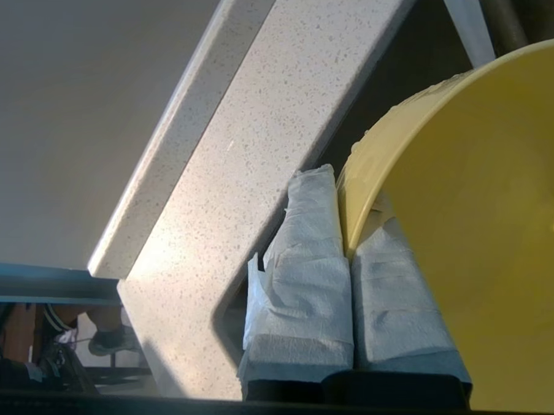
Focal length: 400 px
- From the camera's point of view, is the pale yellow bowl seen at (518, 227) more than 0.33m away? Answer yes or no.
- No
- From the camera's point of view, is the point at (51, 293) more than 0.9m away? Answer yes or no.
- No
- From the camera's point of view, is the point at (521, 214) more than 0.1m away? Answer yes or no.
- Yes
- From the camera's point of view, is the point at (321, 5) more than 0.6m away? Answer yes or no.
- No
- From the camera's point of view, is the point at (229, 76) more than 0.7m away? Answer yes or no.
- No
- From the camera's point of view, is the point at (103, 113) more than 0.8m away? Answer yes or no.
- No
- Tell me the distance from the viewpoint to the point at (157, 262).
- ~0.442m
